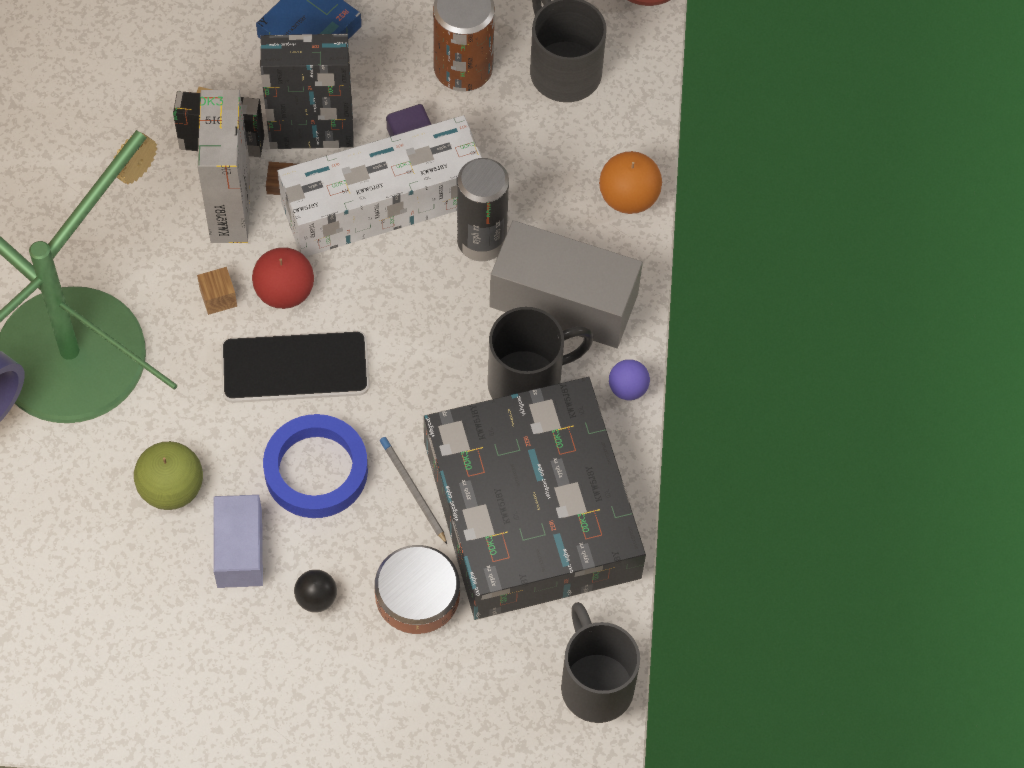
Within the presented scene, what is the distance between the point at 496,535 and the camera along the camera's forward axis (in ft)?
8.21

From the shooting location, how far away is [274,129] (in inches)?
107.53

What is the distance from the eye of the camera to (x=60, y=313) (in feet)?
8.35

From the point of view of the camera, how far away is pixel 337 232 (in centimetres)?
268.8

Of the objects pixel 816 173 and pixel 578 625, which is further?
pixel 816 173

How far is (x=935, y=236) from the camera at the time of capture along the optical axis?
371.9 cm

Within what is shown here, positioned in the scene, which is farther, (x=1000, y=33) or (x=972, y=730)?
(x=1000, y=33)

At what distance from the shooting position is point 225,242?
2.71 meters

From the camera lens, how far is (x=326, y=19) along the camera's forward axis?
2.81m

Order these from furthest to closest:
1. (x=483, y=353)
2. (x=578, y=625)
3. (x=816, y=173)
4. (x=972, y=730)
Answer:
(x=816, y=173)
(x=972, y=730)
(x=483, y=353)
(x=578, y=625)

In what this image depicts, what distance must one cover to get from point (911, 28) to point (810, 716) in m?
1.12

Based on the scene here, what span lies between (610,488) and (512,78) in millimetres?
537

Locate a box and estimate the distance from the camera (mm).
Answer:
(307, 90), 2664 mm

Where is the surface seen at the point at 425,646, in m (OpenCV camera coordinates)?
(-0.086, 0.261, 2.521)

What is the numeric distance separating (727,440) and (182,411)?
3.741 ft

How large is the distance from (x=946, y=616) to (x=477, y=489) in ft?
3.75

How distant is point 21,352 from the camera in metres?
2.64

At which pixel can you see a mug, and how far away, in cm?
(567, 49), 282.9 cm

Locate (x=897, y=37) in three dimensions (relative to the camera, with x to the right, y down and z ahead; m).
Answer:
(0.589, -0.529, 3.870)
